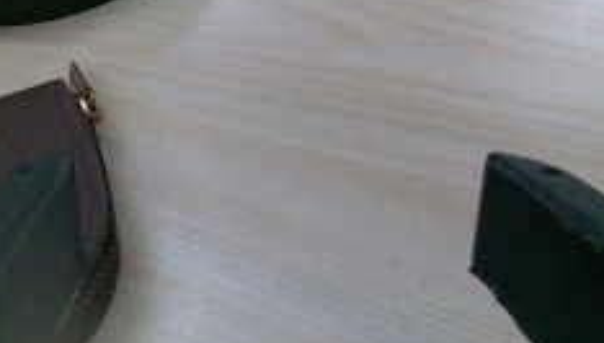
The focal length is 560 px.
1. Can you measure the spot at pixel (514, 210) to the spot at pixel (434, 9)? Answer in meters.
I get 0.136 meters.
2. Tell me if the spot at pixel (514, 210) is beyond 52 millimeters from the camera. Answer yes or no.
Yes.
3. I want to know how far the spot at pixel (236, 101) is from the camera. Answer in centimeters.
That's 18.9 centimeters.
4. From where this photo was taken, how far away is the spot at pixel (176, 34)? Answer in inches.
Roughly 8.2 inches from the viewpoint.
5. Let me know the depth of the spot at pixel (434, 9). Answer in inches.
The depth is 8.3 inches.
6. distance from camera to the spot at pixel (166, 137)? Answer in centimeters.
18.2 centimeters from the camera.
